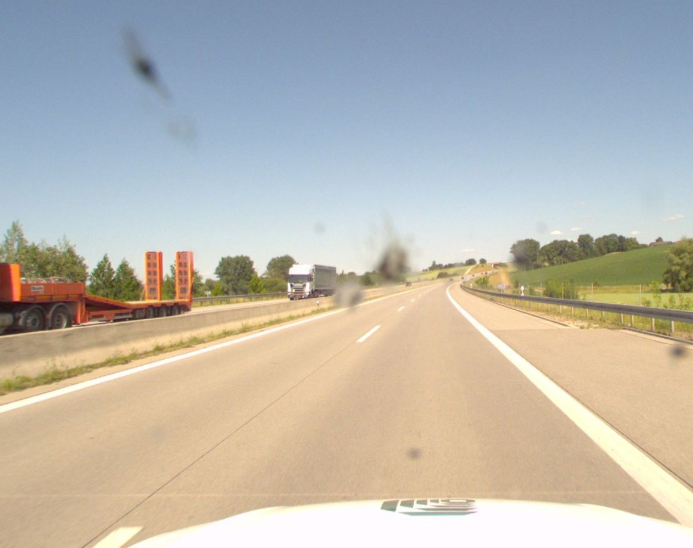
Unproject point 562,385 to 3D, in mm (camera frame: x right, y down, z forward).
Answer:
(3288, 1652, 8321)

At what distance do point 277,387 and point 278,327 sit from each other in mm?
13811

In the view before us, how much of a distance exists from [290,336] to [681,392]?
41.4 feet

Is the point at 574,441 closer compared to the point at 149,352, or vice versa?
the point at 574,441

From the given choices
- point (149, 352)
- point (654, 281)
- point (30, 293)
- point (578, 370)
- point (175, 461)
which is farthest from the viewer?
point (654, 281)

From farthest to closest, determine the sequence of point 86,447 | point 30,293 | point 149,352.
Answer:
point 30,293 → point 149,352 → point 86,447

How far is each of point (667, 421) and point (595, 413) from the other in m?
0.83

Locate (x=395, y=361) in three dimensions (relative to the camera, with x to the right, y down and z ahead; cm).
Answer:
(105, 174, 1167)

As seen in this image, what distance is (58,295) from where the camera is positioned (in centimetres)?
2198

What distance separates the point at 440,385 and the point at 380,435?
2.95 m

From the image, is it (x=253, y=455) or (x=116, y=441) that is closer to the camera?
(x=253, y=455)

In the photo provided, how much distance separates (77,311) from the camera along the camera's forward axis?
22985 millimetres

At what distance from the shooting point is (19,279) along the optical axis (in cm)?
2016

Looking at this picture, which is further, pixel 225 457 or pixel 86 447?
pixel 86 447

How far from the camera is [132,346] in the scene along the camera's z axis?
1371cm

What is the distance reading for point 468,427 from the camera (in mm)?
6034

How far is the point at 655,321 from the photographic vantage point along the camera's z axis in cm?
1645

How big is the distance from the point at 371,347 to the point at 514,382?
20.0 feet

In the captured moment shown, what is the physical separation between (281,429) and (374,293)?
59.3 metres

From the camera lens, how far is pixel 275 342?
16.5 meters

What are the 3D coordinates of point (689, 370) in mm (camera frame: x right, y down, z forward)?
(5850, 1621, 9120)

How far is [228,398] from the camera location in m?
8.28

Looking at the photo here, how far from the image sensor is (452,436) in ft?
18.9
